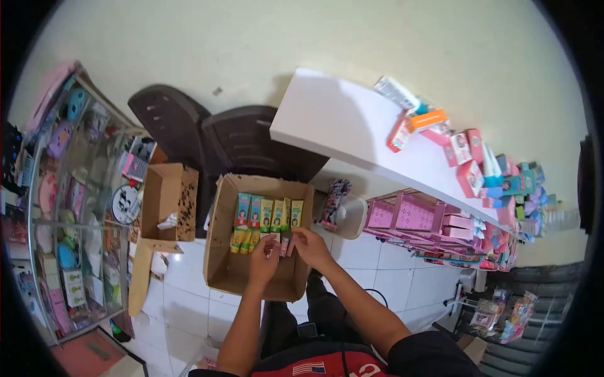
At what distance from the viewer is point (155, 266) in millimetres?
966

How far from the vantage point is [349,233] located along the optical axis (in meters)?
1.083

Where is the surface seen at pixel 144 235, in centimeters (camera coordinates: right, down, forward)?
(-66.0, 22.2, 61.8)

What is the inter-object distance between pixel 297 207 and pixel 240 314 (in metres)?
0.563

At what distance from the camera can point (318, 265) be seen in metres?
0.422

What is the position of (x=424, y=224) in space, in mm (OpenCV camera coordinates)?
(640, 206, 814)

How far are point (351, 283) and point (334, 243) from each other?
91.4cm

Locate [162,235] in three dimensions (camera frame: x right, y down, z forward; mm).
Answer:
(-647, 247, 739)

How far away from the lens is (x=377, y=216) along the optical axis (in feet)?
3.487

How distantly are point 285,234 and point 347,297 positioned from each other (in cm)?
48.0

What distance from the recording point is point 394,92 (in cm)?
29.9

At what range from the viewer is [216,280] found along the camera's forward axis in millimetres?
580

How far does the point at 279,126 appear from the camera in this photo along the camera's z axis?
12.17 inches

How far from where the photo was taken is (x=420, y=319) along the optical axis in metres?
1.303

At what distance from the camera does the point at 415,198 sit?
0.823 m
